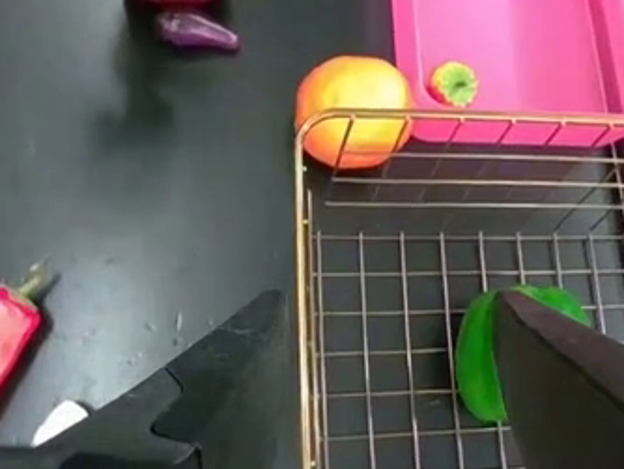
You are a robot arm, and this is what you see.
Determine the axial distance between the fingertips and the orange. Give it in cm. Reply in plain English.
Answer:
Looks like 27.4 cm.
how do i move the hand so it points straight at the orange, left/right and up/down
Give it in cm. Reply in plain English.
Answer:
It needs 0.5 cm left and 0.4 cm up.
